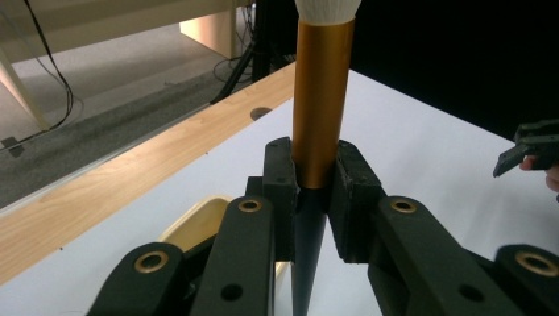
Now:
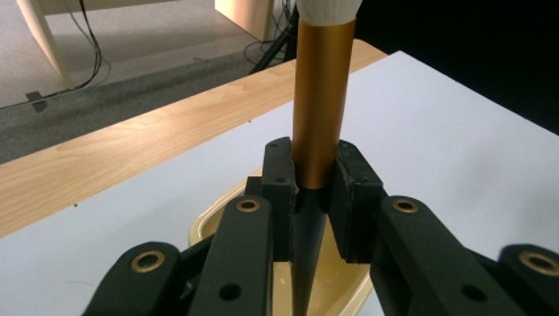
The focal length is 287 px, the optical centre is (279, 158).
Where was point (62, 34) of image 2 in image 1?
[30, 77]
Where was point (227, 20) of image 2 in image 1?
[193, 42]
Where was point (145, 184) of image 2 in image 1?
[120, 222]
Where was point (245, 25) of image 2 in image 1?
[212, 45]
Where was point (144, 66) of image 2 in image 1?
[117, 98]
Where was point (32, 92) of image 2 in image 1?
[7, 138]
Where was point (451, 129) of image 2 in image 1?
[386, 133]
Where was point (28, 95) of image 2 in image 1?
[3, 141]
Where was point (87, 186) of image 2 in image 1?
[70, 230]
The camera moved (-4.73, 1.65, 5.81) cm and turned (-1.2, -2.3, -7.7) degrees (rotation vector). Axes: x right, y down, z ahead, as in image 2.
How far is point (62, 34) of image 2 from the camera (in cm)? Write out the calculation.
In image 1: (30, 77)
Lens distortion: small
Without the rotation = (30, 77) rotated by (1.2, 2.3, 7.7) degrees = (61, 42)
Shift in y = 42 − 34 = 8 px, too small to triangulate
Estimated depth ≈ 157.9 cm
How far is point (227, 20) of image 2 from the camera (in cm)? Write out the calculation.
In image 1: (193, 42)
Lens distortion: small
Without the rotation = (193, 42) rotated by (1.2, 2.3, 7.7) degrees = (221, 26)
Shift in x = 221 − 227 = -6 px, too small to triangulate
Estimated depth ≈ 201.7 cm
